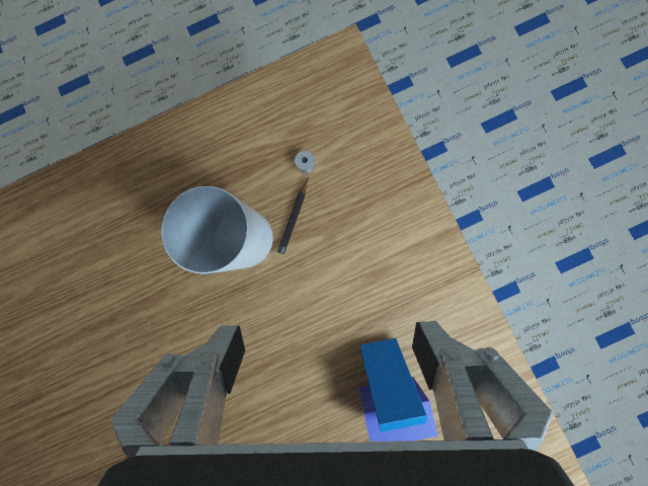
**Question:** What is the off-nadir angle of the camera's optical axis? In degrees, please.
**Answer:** ~4°

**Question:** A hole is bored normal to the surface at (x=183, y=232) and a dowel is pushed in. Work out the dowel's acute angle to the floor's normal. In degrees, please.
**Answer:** ~89°

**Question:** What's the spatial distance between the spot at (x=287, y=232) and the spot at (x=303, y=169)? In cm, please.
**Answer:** ~7.7 cm

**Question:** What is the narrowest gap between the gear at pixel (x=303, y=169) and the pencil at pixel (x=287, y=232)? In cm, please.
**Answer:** ~0.5 cm

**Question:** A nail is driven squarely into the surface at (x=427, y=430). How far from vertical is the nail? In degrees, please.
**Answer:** ~0°

